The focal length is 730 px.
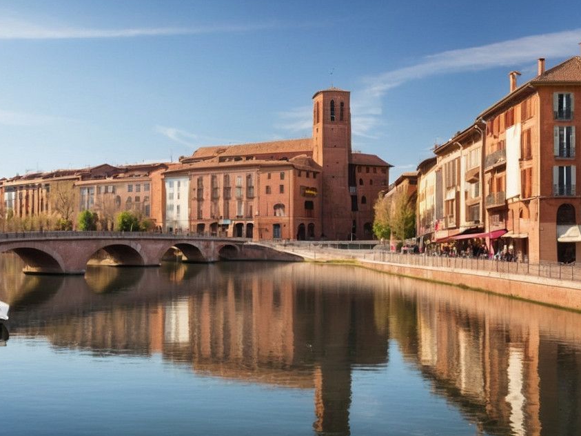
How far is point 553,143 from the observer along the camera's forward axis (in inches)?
1818

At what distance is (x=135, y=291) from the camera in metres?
51.4

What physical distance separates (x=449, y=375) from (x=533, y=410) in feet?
14.6

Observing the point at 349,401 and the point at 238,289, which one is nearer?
the point at 349,401

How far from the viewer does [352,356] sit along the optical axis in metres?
24.7

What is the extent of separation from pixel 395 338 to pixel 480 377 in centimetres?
767

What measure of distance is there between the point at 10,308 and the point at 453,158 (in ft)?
151

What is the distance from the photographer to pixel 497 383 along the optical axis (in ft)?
67.0

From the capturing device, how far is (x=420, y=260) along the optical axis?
57.3 m

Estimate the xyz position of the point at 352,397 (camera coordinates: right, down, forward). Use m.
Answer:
(1.57, 4.56, 18.84)

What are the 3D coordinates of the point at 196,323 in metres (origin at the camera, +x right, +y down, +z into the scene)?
(-4.27, 4.79, 33.23)

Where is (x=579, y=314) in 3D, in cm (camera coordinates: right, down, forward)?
(1213, 403, 3149)

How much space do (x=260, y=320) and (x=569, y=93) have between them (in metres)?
25.3

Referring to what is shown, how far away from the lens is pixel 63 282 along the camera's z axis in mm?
60479

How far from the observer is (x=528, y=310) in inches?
1358

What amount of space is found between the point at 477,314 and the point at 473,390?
51.6ft

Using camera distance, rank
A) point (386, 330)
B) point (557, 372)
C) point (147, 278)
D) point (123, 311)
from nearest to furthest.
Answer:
1. point (557, 372)
2. point (386, 330)
3. point (123, 311)
4. point (147, 278)

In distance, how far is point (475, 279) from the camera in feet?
146

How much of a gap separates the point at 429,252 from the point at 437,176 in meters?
11.0

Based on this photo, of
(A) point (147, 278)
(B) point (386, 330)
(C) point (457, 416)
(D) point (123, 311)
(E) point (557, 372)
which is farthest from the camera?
(A) point (147, 278)

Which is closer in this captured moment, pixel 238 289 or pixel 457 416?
pixel 457 416

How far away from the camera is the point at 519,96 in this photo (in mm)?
49824

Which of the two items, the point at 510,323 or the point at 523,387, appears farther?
the point at 510,323
